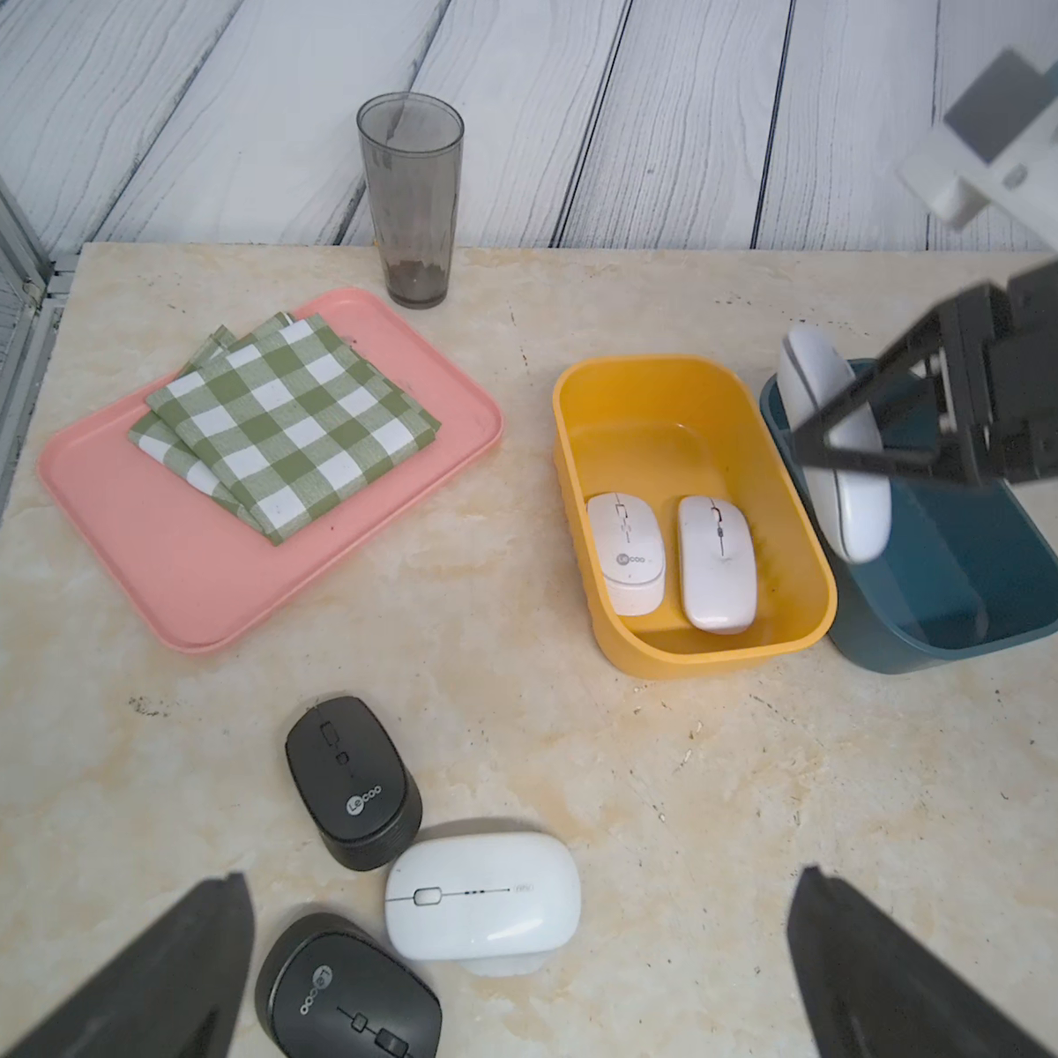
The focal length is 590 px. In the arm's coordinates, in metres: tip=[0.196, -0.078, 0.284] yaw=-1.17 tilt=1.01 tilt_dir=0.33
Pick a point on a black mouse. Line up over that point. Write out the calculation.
Black mouse: at (339, 1001)
Spot straight below the gripper: (443, 918)
Offset right in the image ≈ -0.050 m
Offset up in the image ≈ -0.033 m
Image right, in the arm's axes = (cos(yaw), sin(yaw)) = (cos(-1.17), sin(-1.17)) = (0.390, -0.921)
Image up, in the arm's axes = (-sin(yaw), cos(yaw)) = (0.921, 0.390)
Move = offset right × image right + offset up × image up = -0.050 × (0.390, -0.921) + (-0.033) × (0.921, 0.390) = (-0.050, 0.033) m
Target = tip + move = (0.196, -0.078) + (-0.050, 0.033) = (0.146, -0.045) m
Distance to move = √((-0.050)² + 0.033²) = 0.060 m
Already lined up (within 0.02 m)? 0.060 ≥ 0.02, so no
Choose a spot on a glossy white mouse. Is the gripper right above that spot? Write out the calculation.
Glossy white mouse: at (716, 545)
Spot straight below the gripper: (443, 918)
Offset right in the image ≈ 0.185 m
Offset up in the image ≈ 0.219 m
Image right, in the arm's axes = (cos(yaw), sin(yaw)) = (cos(-1.17), sin(-1.17)) = (0.390, -0.921)
Image up, in the arm's axes = (-sin(yaw), cos(yaw)) = (0.921, 0.390)
Move = offset right × image right + offset up × image up = 0.185 × (0.390, -0.921) + 0.219 × (0.921, 0.390) = (0.274, -0.085) m
Target = tip + move = (0.196, -0.078) + (0.274, -0.085) = (0.470, -0.163) m
Distance to move = √(0.274² + (-0.085)²) = 0.287 m
Lined up (within 0.02 m)? 0.287 ≥ 0.02, so no
